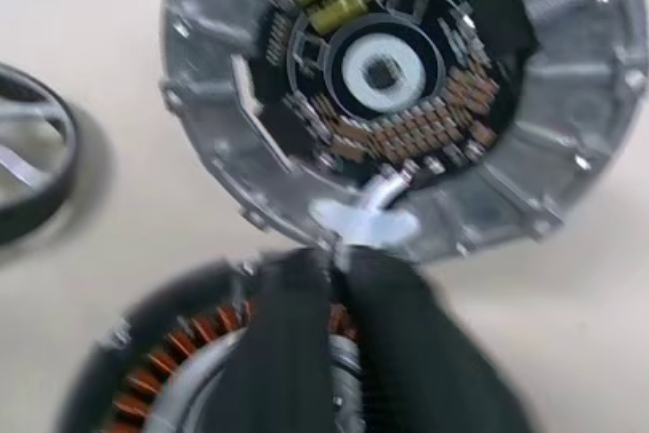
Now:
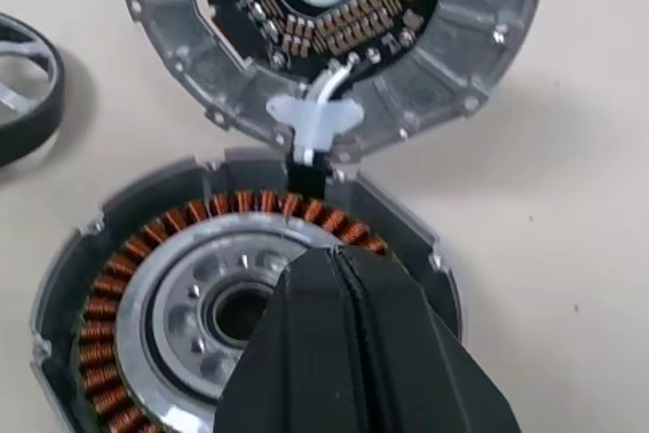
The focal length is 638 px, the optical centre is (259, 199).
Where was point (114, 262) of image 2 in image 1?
[136, 378]
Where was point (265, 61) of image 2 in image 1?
[310, 161]
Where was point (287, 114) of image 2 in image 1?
[333, 220]
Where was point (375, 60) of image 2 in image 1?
[436, 170]
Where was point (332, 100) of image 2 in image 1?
[385, 209]
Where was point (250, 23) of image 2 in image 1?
[299, 121]
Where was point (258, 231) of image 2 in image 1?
hidden
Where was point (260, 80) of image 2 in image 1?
[305, 182]
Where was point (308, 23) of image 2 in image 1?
[363, 126]
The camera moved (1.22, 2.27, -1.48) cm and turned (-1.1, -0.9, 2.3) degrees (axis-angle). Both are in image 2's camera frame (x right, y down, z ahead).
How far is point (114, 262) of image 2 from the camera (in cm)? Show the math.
Match in image 1: (136, 378)
Lens distortion: small
Corrected for the turn = (136, 378) rotated by (1.1, 0.9, -2.3) degrees = (154, 369)
Shift in y = 369 - 262 = 107 px
Pixels from centre = 369 - 199 = 170 px
Depth = (focal length × move down - pixels from centre × move ahead) / shift = (638 × 2.27 - 170 × (-1.48)) / 107 = (1448.26 - (-251.6)) / 107 = 1699.86 / 107 = 15.9 cm
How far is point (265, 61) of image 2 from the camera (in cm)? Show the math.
Match in image 1: (310, 161)
Lens distortion: small
Corrected for the turn = (310, 161) rotated by (1.1, 0.9, -2.3) degrees = (318, 146)
Shift in y = 146 - 61 = 85 px
Pixels from centre = 146 - 199 = -53 px
Depth = (focal length × move down - pixels from centre × move ahead) / shift = (638 × 2.27 - (-53) × (-1.48)) / 85 = (1448.26 - 78.44) / 85 = 1369.82 / 85 = 16.1 cm
